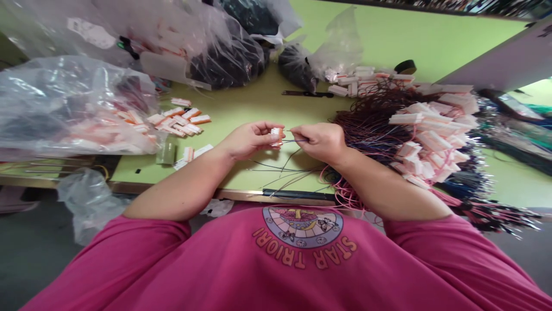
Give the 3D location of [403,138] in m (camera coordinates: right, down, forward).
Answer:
(0.240, -0.045, 0.259)

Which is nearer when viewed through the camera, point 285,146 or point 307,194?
point 307,194

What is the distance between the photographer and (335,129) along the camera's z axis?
20.5 centimetres

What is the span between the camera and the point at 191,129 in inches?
12.74

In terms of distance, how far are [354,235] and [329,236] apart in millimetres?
37

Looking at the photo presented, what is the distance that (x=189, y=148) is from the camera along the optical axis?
30.9 cm

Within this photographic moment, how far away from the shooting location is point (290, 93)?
0.384 metres

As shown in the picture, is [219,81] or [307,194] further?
[219,81]

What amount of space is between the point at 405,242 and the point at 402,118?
0.257 m

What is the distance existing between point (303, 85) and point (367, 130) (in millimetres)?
241

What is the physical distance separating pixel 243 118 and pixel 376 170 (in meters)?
0.330

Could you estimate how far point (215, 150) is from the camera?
23.1cm

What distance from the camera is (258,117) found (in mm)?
357

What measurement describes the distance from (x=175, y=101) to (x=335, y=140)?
0.408 metres

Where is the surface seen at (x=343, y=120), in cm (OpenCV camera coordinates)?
(15.1, -11.2, 31.6)

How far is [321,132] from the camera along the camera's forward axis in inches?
7.87

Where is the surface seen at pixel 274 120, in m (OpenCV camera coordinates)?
(-0.012, -0.127, 0.360)

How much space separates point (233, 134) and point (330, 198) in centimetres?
27.6

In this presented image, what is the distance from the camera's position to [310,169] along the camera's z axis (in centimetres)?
31.7

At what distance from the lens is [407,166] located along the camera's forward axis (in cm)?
22.3
